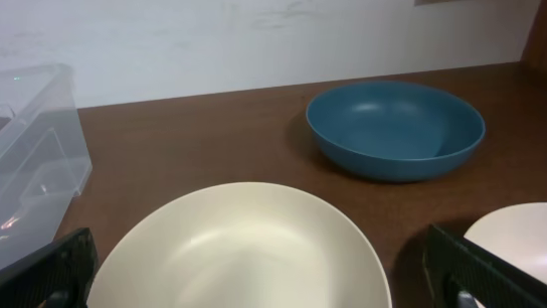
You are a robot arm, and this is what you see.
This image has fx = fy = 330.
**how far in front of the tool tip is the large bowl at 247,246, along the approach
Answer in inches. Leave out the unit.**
6.0

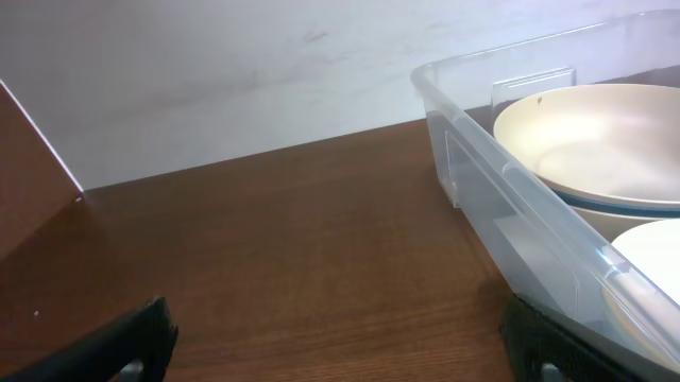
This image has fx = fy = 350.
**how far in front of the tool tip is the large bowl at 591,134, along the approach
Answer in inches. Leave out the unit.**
11.4

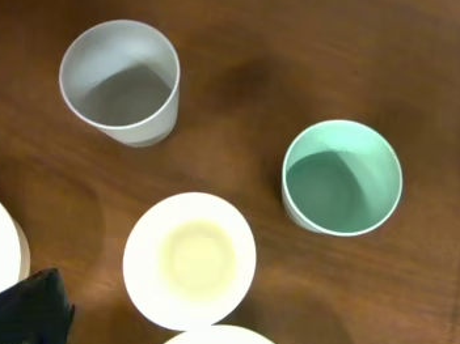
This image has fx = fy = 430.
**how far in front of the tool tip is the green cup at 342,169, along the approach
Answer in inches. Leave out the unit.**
9.1

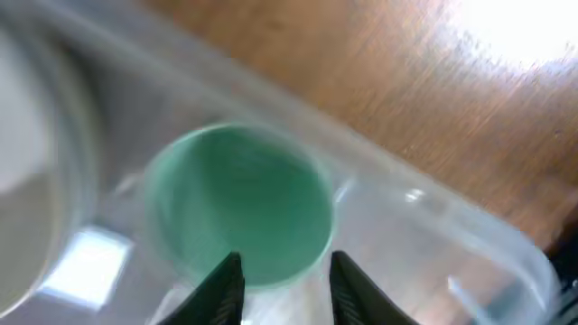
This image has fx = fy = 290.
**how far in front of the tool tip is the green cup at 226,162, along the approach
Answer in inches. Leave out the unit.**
3.8

